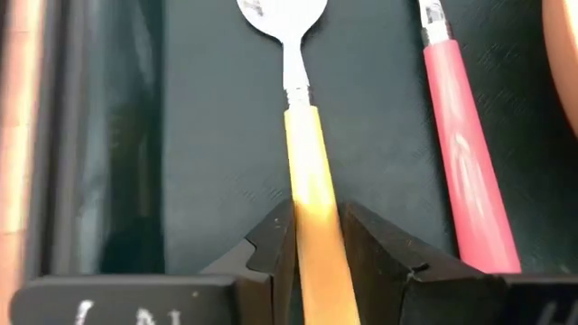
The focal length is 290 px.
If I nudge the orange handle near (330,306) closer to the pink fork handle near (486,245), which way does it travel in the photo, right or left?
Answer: right
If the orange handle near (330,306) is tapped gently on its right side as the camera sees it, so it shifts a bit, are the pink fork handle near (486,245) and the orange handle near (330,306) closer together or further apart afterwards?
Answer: further apart
